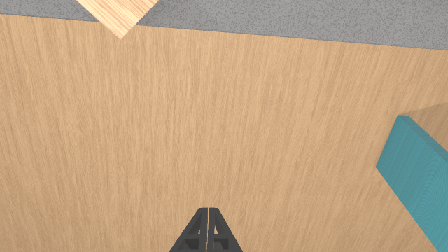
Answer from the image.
Tell me the distance from the camera to pixel (175, 157). Use inches. 59.5
Checking: how far is pixel (186, 13) from my camera right now (inches)? 15.2
Range to pixel (102, 81) (inches)? 51.0
Say the depth of pixel (342, 41). Use inches. 16.5
Guess how far pixel (0, 105) is from the lens. Use inches. 51.6
Pixel (276, 8) and pixel (143, 13): which is further from the camera? pixel (276, 8)
